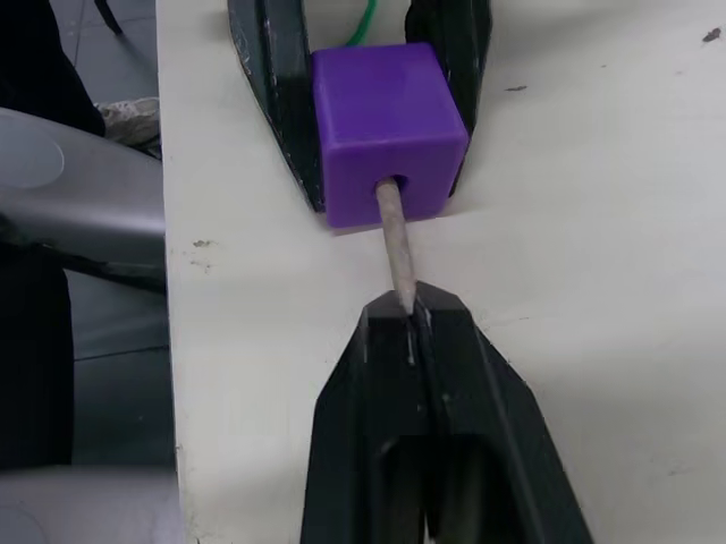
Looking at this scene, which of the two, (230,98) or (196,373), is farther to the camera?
(230,98)

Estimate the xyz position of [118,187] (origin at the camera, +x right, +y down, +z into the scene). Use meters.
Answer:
(-0.175, -0.057, 0.313)

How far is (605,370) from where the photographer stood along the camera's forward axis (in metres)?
0.10

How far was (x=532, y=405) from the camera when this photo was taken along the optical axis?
0.214 feet

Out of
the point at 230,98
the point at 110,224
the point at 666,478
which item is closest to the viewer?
the point at 666,478

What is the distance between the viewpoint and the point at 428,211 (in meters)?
0.11

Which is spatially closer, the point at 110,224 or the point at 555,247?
the point at 555,247

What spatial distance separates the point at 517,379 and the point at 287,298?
57 mm

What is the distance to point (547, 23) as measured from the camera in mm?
135

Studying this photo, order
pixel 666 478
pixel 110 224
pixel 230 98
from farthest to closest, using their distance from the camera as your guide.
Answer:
pixel 110 224 > pixel 230 98 > pixel 666 478

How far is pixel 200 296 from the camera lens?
0.345 ft

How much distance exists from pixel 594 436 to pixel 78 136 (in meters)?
0.36

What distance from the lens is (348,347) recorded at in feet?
0.25

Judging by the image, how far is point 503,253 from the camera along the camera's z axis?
10.8cm

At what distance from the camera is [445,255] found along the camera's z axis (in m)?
0.11

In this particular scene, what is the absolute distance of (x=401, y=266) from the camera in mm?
96

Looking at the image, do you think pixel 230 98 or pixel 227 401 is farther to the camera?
pixel 230 98

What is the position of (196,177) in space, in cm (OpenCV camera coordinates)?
(-4.5, -2.4, 11.8)

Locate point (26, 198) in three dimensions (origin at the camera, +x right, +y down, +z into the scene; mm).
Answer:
(-214, -44, 277)

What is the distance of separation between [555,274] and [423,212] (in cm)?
3.5

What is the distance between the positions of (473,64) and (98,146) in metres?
0.31

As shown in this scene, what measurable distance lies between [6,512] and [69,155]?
0.21 meters
